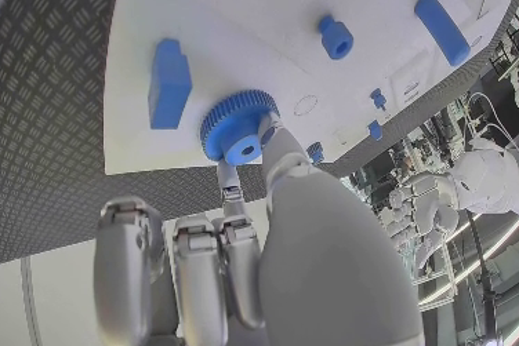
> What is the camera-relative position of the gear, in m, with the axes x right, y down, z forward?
[-0.026, -0.036, 0.116]
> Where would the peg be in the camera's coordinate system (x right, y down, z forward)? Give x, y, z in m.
[0.023, -0.056, 0.069]
